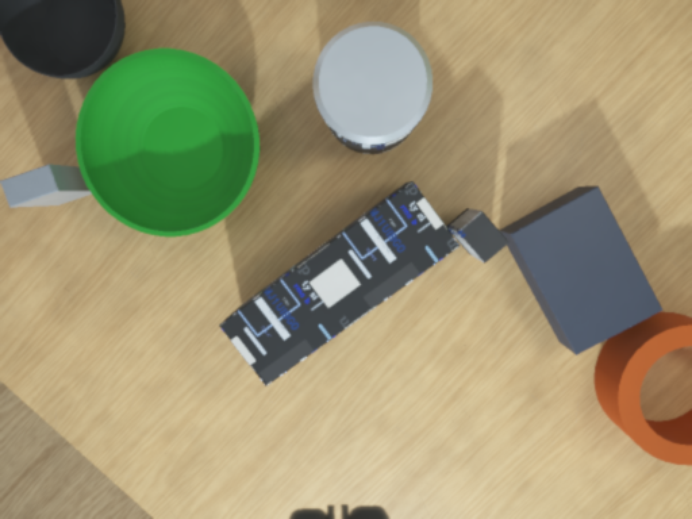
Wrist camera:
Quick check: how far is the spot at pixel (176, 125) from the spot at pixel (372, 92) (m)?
about 0.187 m
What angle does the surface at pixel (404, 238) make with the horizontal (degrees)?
about 0 degrees
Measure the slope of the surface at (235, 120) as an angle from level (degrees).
about 42 degrees
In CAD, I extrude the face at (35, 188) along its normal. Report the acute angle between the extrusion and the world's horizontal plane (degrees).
about 89 degrees
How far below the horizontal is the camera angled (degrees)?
about 83 degrees
